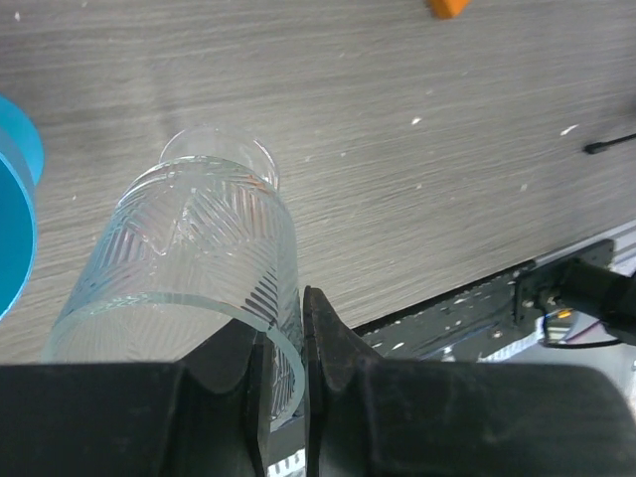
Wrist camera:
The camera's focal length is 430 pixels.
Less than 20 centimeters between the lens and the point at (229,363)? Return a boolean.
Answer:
true
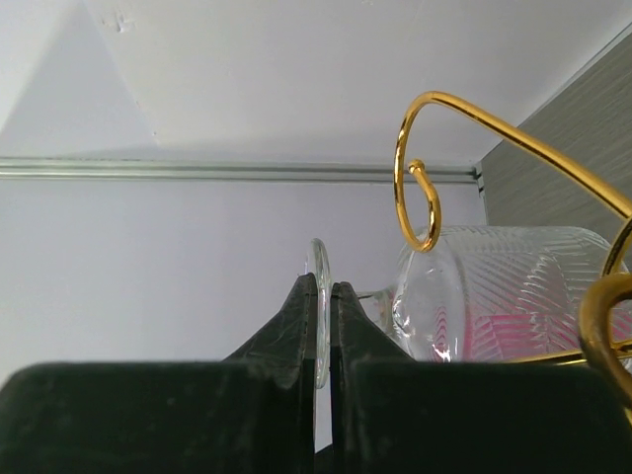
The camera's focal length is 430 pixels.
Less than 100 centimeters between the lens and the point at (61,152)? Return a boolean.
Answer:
true
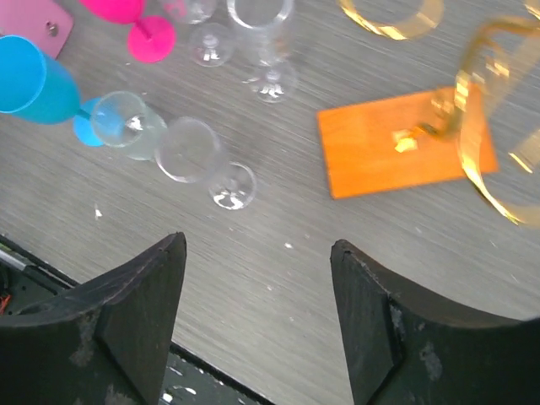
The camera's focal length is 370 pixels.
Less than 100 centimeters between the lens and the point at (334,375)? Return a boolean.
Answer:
true
